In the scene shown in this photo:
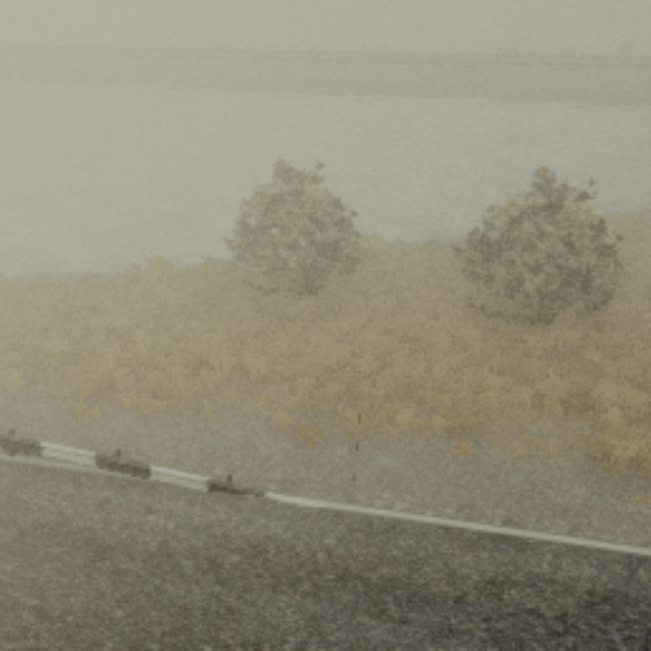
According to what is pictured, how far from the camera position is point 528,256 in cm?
1769

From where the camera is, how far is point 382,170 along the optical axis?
29.9 metres

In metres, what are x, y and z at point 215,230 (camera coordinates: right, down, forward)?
(-3.45, -2.78, 24.79)

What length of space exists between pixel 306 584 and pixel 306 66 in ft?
107

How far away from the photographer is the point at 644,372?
55.8 feet

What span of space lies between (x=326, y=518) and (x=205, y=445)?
3028mm

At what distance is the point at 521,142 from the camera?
107 ft

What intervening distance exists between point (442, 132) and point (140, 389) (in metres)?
21.3

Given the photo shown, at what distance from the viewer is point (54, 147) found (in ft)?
107

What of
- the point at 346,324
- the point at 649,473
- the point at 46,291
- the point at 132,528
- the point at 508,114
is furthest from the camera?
the point at 508,114

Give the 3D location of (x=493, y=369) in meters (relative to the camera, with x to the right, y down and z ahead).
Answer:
(3.36, 1.01, 17.50)

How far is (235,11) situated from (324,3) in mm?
6607

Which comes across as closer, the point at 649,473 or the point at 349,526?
the point at 349,526

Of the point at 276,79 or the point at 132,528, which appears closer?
the point at 132,528

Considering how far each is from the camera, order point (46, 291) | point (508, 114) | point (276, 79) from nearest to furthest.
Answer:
point (46, 291)
point (508, 114)
point (276, 79)

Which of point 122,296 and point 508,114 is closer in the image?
point 122,296

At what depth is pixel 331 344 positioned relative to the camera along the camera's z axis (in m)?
18.0

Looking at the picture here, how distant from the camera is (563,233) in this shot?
1764cm

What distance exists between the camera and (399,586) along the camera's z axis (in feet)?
37.7

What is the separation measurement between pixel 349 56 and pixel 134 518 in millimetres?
33289

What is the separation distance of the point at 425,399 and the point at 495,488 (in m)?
2.70
